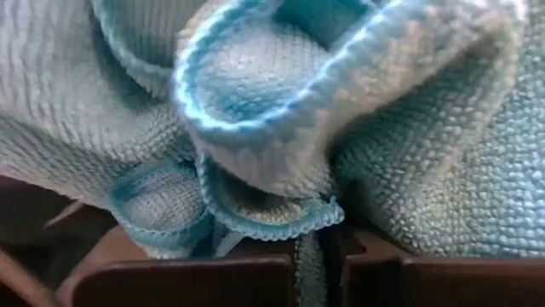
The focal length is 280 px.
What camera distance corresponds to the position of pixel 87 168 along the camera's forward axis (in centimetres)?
9.2

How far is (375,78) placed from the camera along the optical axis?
0.207 ft

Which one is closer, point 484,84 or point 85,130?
point 484,84

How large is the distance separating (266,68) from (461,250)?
0.073 m

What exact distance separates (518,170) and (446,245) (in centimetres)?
2.9

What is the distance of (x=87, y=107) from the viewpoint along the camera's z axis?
3.41 inches

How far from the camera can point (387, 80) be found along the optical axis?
6.4 centimetres

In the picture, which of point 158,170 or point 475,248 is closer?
point 475,248

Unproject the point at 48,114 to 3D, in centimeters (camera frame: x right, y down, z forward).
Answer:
(-6.9, -1.2, 8.2)

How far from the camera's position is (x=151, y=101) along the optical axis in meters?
0.092

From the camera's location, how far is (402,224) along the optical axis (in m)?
0.075

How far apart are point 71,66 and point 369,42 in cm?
8.6

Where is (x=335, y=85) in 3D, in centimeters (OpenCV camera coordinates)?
(1.3, -1.6, 6.3)

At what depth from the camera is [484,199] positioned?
0.077 meters

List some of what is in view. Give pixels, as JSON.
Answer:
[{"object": "teal towel", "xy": [281, 111]}]

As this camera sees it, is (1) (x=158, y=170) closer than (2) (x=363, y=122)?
No

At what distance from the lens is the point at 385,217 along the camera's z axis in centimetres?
7.6
